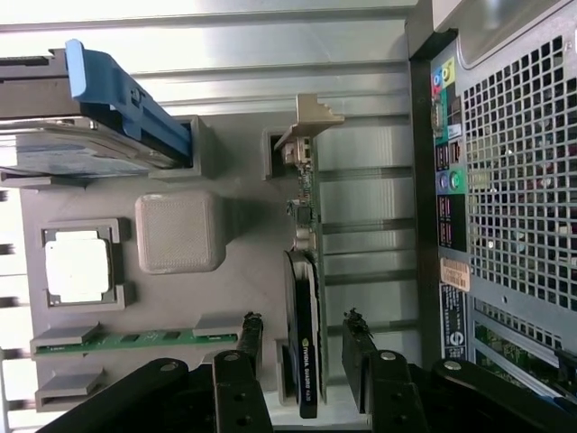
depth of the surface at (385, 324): 27.4 cm
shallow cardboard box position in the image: shallow cardboard box not visible
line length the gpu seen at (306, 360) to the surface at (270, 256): 9.1 cm
